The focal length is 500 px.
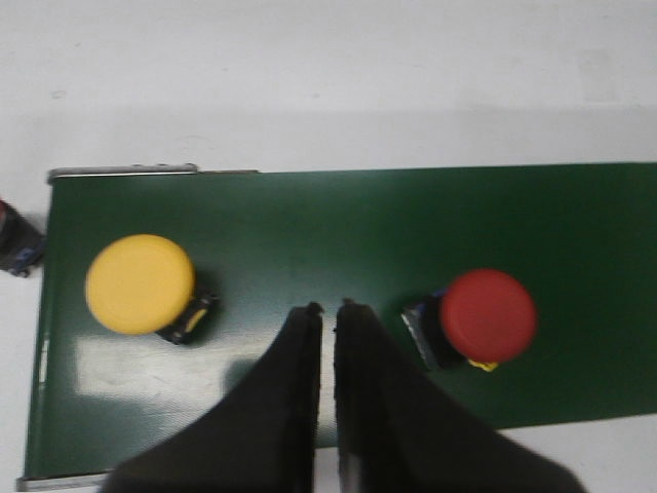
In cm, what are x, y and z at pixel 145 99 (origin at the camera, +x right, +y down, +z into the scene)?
(-13.2, -8.9, 36.2)

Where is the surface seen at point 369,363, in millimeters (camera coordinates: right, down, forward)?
(7, 25, 89)

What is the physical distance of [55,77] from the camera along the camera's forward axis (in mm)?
360

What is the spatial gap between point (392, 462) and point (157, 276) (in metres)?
0.171

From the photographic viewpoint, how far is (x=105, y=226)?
0.873ft

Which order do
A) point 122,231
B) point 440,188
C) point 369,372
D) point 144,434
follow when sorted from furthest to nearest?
point 440,188, point 122,231, point 144,434, point 369,372

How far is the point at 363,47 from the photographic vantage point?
0.394m

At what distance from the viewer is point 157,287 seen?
214 millimetres

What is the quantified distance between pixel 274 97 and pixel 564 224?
216 mm

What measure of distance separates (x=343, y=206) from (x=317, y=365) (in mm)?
173

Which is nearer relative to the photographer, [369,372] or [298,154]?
[369,372]

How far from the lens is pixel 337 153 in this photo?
0.366 meters

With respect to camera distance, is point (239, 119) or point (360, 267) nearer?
point (360, 267)

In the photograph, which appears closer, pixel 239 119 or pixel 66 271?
pixel 66 271

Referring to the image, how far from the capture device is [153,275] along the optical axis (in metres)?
0.216

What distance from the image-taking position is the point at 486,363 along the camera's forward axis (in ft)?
0.707

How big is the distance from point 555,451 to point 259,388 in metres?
0.322

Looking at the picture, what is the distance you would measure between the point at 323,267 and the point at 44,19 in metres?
0.286

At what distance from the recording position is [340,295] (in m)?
0.271

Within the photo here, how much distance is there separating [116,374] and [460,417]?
22.1 centimetres

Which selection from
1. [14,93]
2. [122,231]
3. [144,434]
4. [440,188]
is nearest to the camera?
[144,434]

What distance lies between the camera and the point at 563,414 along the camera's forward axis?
26.5 centimetres

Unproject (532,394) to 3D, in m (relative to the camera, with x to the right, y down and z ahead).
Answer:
(0.107, 0.090, 0.267)
